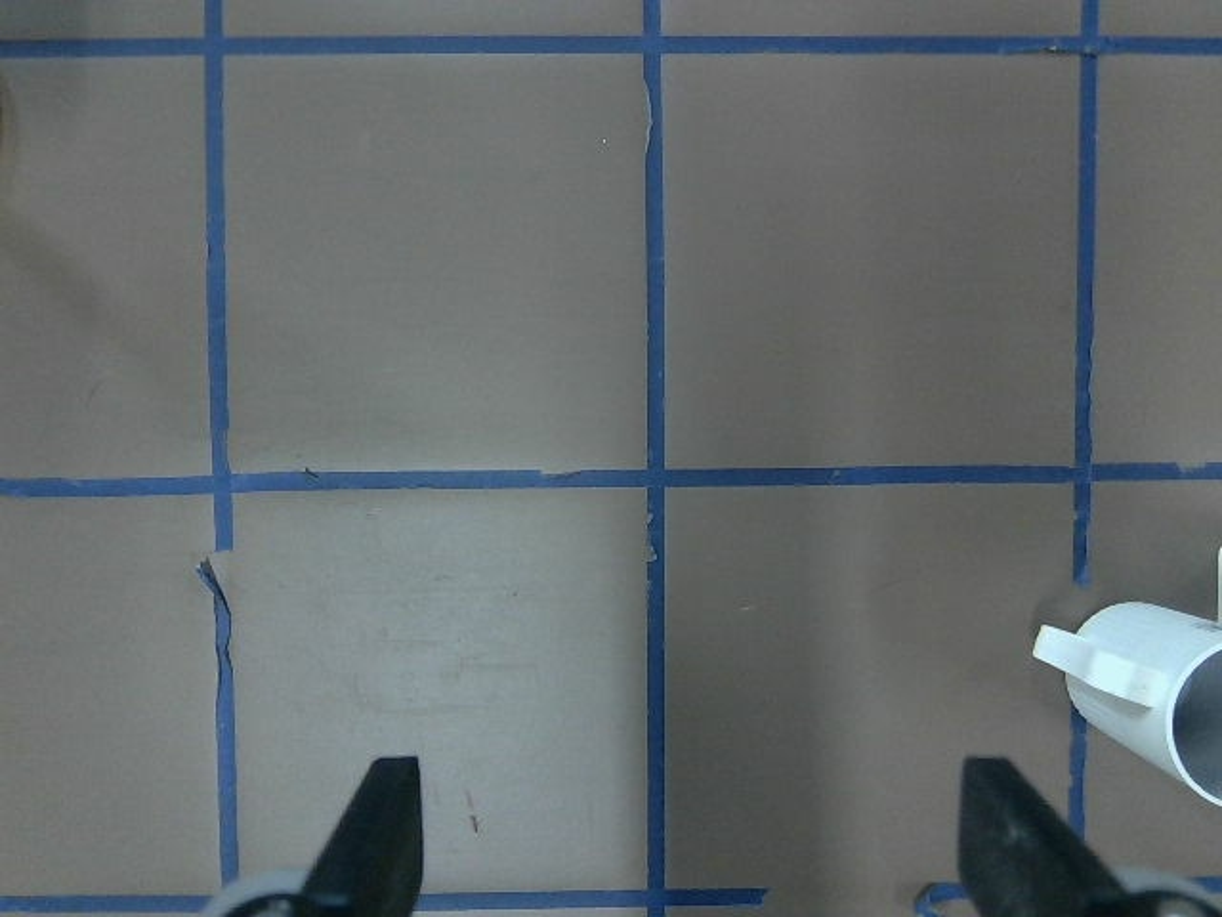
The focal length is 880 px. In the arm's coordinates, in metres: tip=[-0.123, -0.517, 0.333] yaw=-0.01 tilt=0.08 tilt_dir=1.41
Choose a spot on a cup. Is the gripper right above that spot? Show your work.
Cup: pixel (1156, 686)
Going straight down, the gripper lands at: (632, 549)
Gap right in the image ~ 0.240 m
Gap up in the image ~ -0.056 m
Image right, in the arm's axes = (cos(yaw), sin(yaw)) = (cos(-0.01), sin(-0.01)) = (1.000, -0.010)
Image up, in the arm's axes = (-sin(yaw), cos(yaw)) = (0.010, 1.000)
Move = gap right * image right + gap up * image up = 0.240 * (1.000, -0.010) + (-0.056) * (0.010, 1.000) = (0.239, -0.058) m
Target = tip + move = (-0.123, -0.517) + (0.239, -0.058) = (0.116, -0.575) m
Length of the move = sqrt(0.239**2 + (-0.058)**2) = 0.246 m
Lined up (within 0.02 m)? 0.246 >= 0.02, so no
